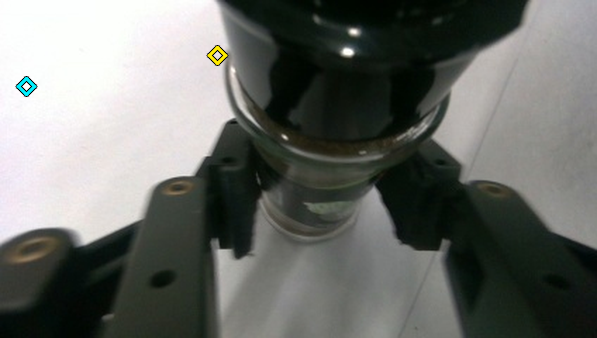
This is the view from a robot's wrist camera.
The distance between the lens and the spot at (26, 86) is 14.5 centimeters.
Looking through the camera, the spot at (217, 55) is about 15.7 centimeters away.
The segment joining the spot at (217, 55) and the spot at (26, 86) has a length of 9.1 centimeters.
